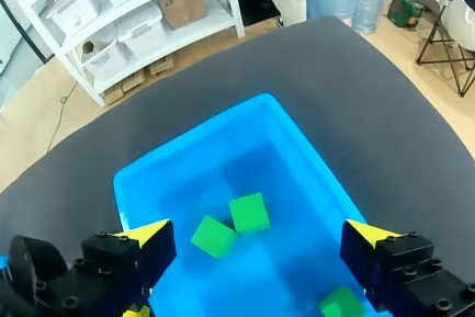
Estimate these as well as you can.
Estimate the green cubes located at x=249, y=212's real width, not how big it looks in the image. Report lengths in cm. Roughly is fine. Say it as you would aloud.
three centimetres
